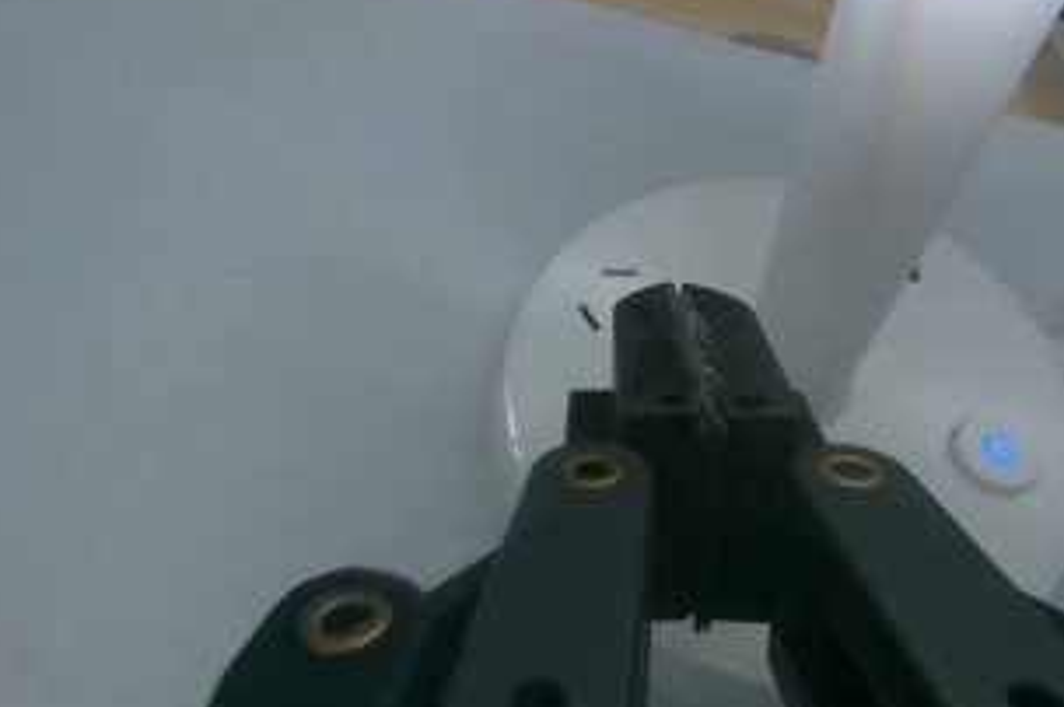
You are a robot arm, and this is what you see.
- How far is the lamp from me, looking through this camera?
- About 15.6cm.
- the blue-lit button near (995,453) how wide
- It measures about 1.7cm.
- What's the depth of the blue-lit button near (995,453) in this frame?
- Close to 14.5cm.
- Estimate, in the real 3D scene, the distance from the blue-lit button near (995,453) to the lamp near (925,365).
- Roughly 2.1cm in a straight line.
